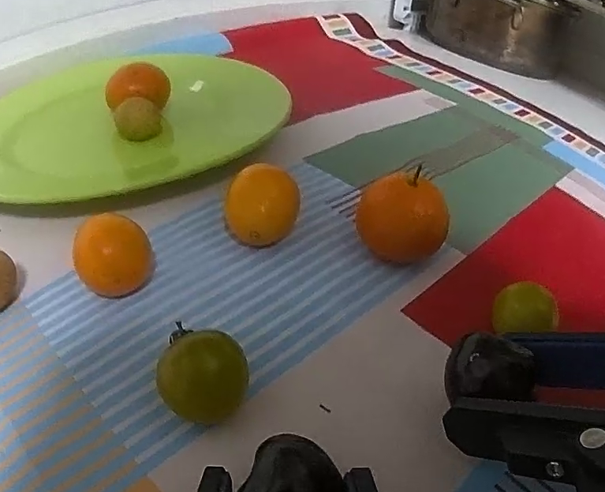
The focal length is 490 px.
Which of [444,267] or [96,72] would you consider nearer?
[444,267]

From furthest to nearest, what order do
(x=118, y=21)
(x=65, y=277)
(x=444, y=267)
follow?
(x=118, y=21) > (x=444, y=267) > (x=65, y=277)

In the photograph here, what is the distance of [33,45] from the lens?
0.328 metres

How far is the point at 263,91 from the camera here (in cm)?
31.5

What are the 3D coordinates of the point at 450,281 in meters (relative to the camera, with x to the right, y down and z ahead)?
(0.064, 0.014, 0.206)

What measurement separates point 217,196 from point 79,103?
166 millimetres

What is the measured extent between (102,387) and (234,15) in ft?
1.335

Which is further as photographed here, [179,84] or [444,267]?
[179,84]

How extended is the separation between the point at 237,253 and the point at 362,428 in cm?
9.5

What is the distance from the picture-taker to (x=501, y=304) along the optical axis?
0.173m

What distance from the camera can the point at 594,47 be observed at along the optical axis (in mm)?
594

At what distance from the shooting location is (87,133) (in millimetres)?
283

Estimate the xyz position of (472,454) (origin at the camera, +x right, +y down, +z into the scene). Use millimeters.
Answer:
(51, 59, 127)

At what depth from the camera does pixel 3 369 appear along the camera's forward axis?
0.487ft

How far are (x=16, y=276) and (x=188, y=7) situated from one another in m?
0.333

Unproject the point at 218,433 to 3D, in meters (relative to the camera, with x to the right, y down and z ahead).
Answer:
(-0.026, 0.057, 0.139)

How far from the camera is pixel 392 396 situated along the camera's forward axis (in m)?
0.156

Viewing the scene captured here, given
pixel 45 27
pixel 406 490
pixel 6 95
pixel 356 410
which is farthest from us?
pixel 45 27

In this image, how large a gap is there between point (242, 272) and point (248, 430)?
0.241 feet

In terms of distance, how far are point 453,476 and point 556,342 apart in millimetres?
53

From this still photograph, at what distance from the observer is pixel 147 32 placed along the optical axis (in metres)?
0.389

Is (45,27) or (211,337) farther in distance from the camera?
(45,27)

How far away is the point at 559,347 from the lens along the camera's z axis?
133mm
